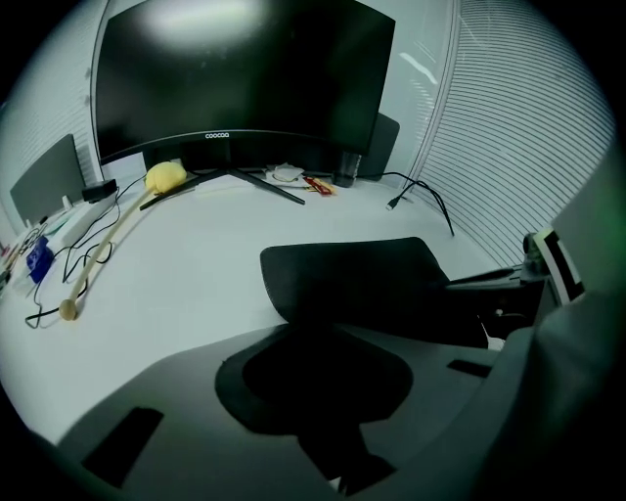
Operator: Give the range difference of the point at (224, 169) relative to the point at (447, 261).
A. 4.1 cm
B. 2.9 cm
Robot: A
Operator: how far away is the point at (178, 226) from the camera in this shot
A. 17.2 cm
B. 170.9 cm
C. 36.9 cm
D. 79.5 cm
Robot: A
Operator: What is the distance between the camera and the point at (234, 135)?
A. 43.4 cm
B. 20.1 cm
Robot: B
